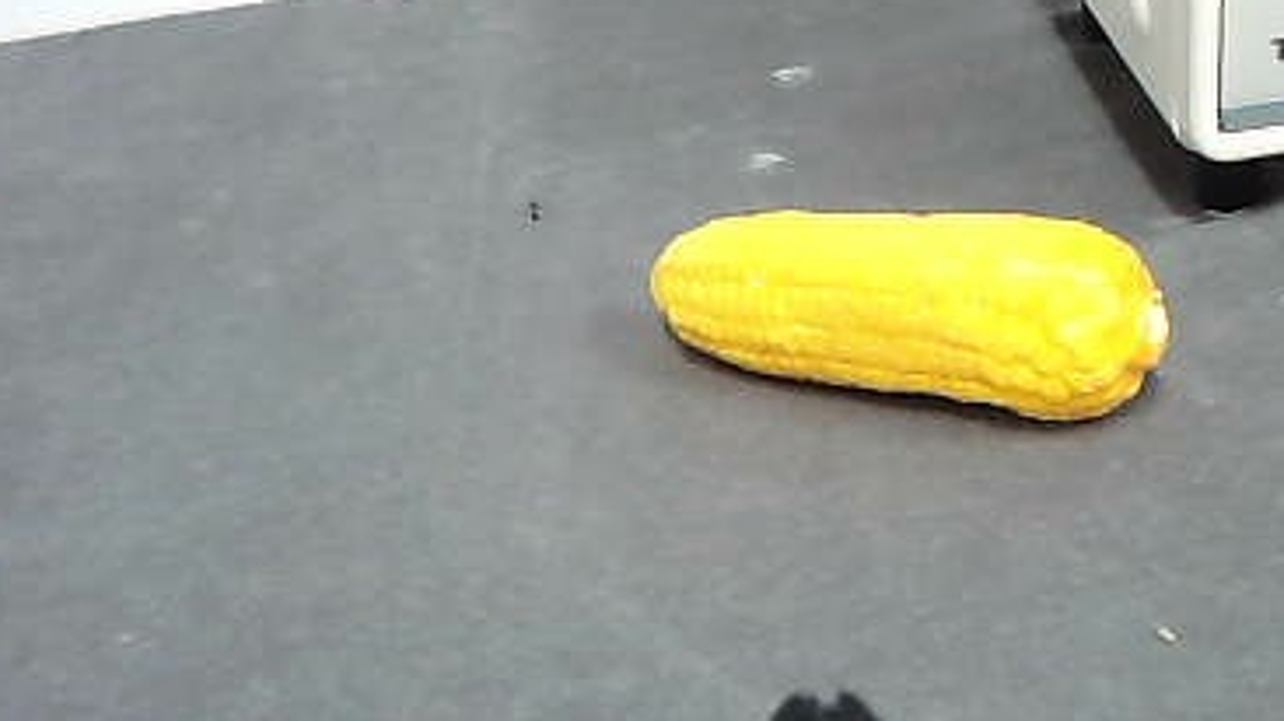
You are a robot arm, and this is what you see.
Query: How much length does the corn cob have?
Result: 0.131 meters
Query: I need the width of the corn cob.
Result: 0.042 meters
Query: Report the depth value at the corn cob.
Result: 0.359 meters
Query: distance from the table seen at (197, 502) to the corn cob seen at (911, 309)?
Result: 0.178 meters
